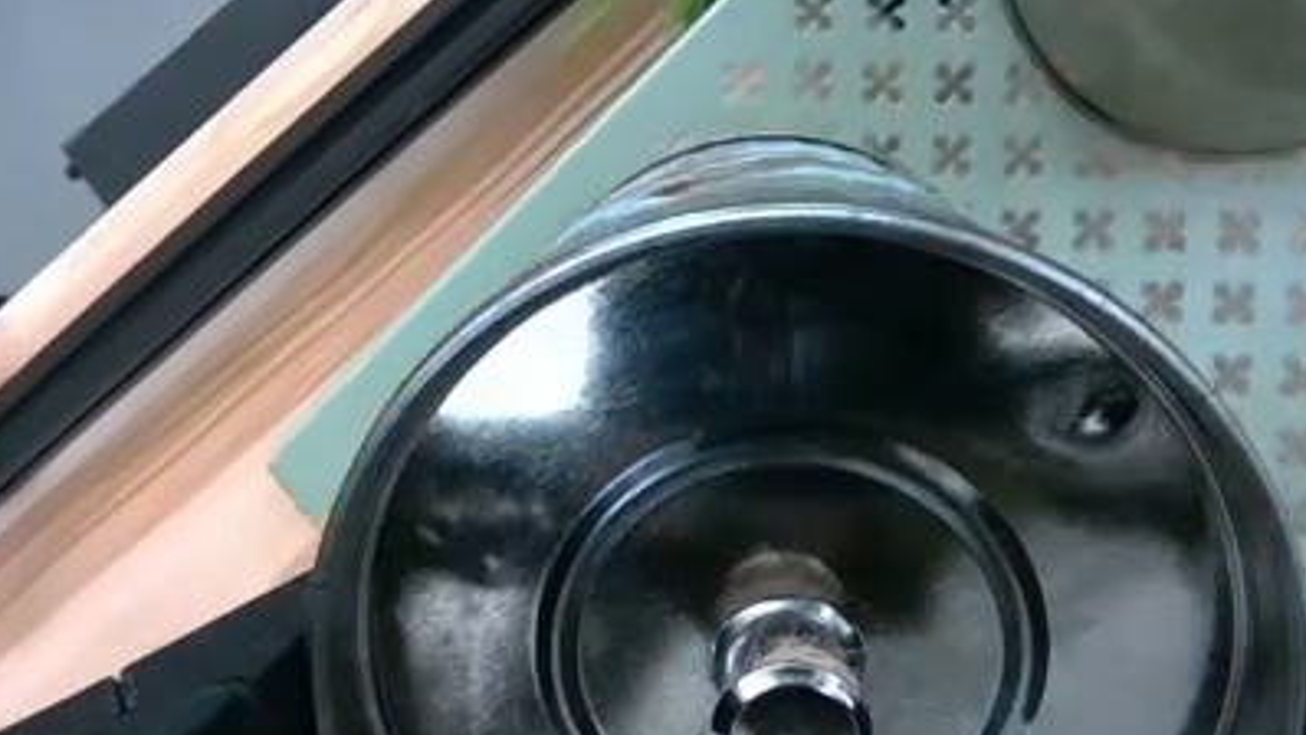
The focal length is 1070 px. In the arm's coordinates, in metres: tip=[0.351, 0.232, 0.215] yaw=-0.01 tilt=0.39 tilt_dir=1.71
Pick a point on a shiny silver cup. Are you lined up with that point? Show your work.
Shiny silver cup: at (799, 621)
Spot straight below the gripper: (768, 620)
Error right in the picture ≈ 0.001 m
Error up in the picture ≈ 0.005 m
Picture right, in the arm's axes = (cos(yaw), sin(yaw)) = (cos(-0.01), sin(-0.01)) = (1.000, -0.010)
Picture up, in the arm's axes = (-sin(yaw), cos(yaw)) = (0.010, 1.000)
Move = error right × picture right + error up × picture up = 0.001 × (1.000, -0.010) + 0.005 × (0.010, 1.000) = (0.001, 0.005) m
New position = tip + move = (0.351, 0.232) + (0.001, 0.005) = (0.352, 0.237) m
Length of the move = √(0.001² + 0.005²) = 0.005 m
Lined up (within 0.02 m)? 0.005 < 0.02, so yes
